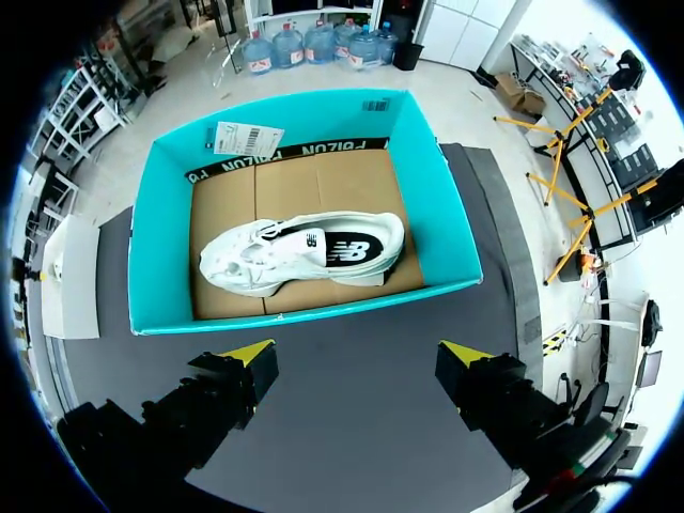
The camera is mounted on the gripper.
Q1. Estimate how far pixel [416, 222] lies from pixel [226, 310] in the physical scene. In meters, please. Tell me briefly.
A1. Straight-line distance, pixel [226, 310] to pixel [416, 222]: 0.331 meters.

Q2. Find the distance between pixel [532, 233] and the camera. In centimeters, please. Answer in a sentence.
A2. From where the picture was taken, pixel [532, 233] is about 131.3 centimeters away.

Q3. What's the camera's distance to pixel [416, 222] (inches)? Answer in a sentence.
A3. From the lens, pixel [416, 222] is about 13.3 inches away.

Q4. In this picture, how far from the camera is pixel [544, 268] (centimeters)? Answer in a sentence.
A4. Pixel [544, 268] appears at a camera distance of 126.8 centimeters.

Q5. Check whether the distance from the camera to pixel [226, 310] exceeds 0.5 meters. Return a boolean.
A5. False

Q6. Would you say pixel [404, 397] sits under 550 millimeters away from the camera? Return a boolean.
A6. True

